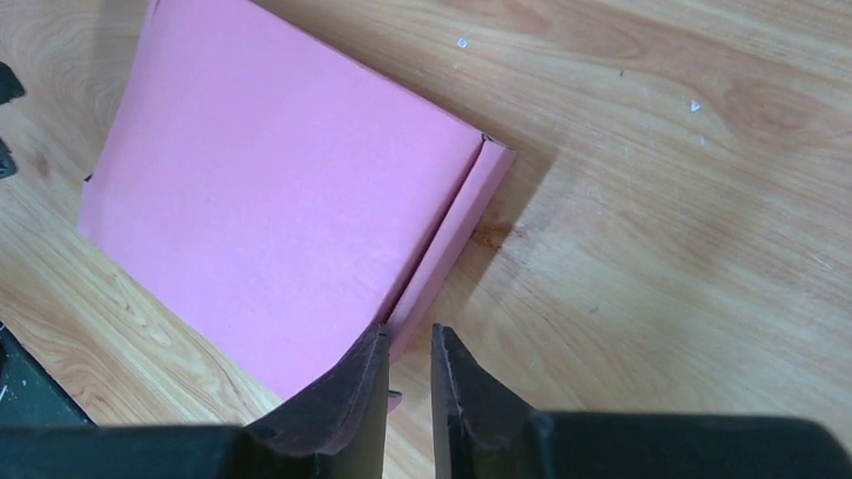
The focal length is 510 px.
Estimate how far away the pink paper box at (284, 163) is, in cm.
16.1
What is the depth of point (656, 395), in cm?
14.0
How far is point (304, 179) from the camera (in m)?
0.145
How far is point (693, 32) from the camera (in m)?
0.126
